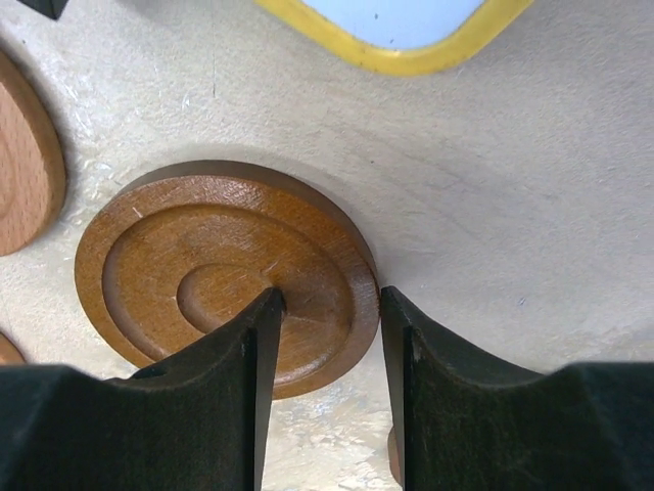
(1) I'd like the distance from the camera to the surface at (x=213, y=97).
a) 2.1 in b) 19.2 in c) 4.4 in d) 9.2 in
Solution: c)
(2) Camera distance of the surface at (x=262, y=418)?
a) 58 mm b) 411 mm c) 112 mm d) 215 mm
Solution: c)
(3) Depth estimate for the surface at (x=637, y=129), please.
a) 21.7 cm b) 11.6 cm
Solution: b)
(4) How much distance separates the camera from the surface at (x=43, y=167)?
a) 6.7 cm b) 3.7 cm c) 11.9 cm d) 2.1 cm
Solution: c)
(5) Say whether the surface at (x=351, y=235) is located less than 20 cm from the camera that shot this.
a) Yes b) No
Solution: a)
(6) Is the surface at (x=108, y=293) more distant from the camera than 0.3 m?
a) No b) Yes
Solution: a)
